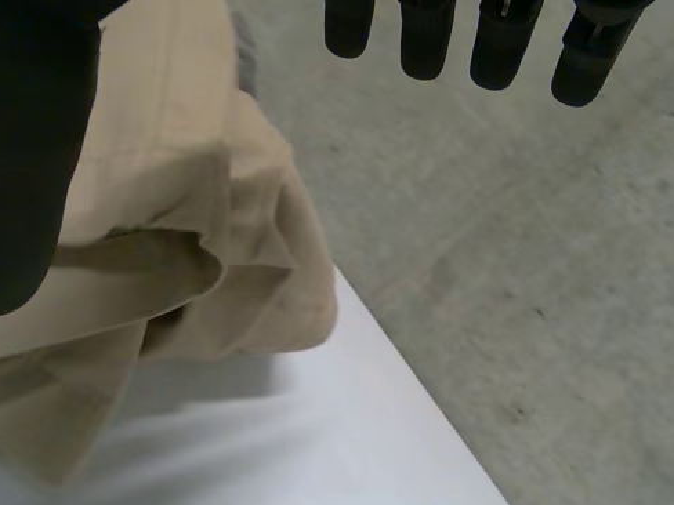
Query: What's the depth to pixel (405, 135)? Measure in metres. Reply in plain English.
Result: Approximately 0.731 m.
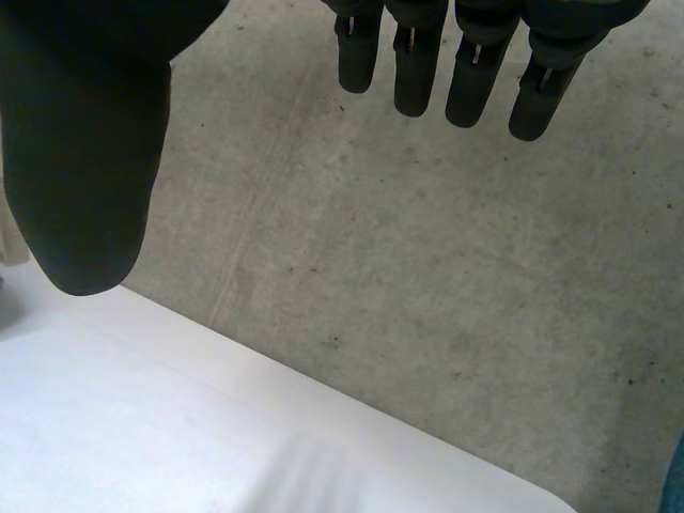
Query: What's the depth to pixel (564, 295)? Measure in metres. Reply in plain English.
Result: Approximately 0.633 m.
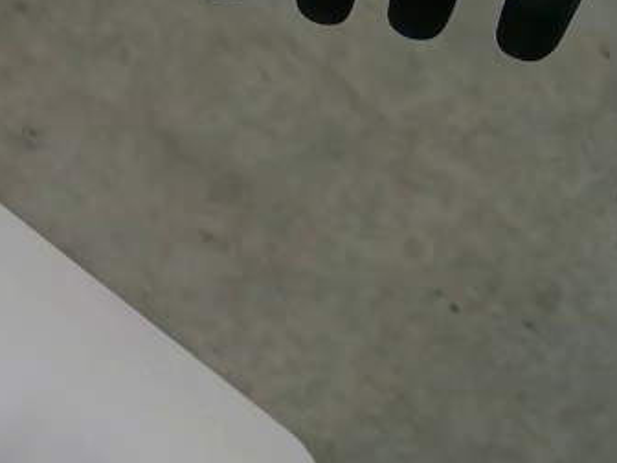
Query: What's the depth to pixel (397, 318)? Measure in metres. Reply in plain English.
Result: Approximately 0.744 m.
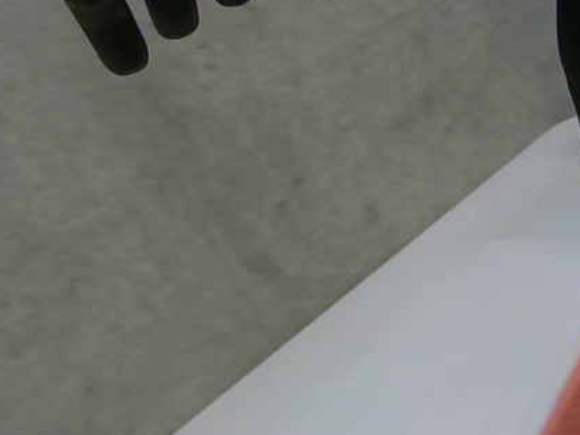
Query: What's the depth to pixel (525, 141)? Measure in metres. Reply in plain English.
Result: Approximately 0.914 m.
